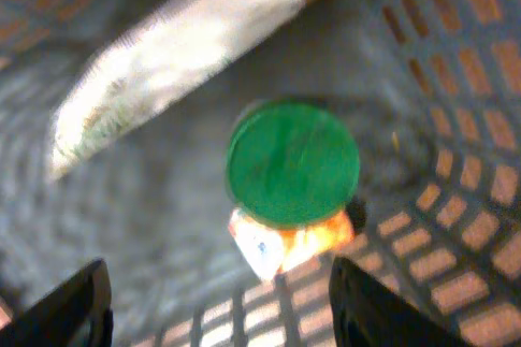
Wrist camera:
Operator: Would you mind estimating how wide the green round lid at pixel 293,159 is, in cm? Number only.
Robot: 6.3
